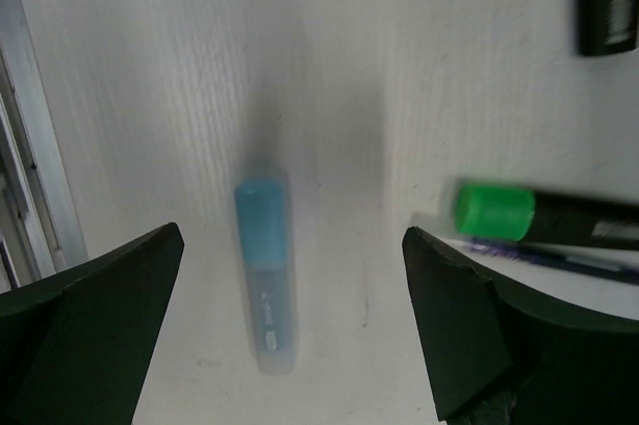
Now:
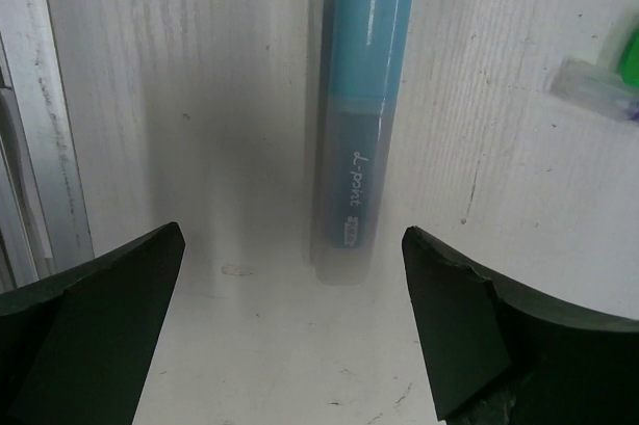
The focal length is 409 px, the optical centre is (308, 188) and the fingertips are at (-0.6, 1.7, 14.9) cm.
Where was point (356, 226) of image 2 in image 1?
[274, 336]
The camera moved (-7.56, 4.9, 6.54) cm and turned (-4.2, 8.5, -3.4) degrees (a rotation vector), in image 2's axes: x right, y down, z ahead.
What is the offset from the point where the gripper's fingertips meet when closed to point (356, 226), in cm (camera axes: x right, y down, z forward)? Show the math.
Match in image 1: (274, 336)
Lens distortion: small
Without the rotation = (274, 336) rotated by (4.2, -8.5, 3.4) degrees = (205, 302)
Parallax in x = 205 - 356 = -151 px
Pixels from centre = 205 - 308 = -103 px
Depth = (focal length * move right - pixels from centre * move ahead) / parallax = (409 * (-7.56) - (-103) * 6.54) / (-151) = (-3092.04 - (-673.62)) / (-151) = -2418.42 / (-151) = 16.0 cm
Right of the camera = (x - centre x) * depth / focal length = (356 - 308) * 16.0 / 409 = 1.9 cm
Down from the camera = (y - centre y) * depth / focal length = (226 - 188) * 16.0 / 409 = 1.5 cm
Offset = (right, down, depth) - fingertips = (1.9, 1.5, 16.0) - (-0.6, 1.7, 14.9) = (2.5, -0.2, 1.1) cm
Is that point where the fingertips would close? maybe
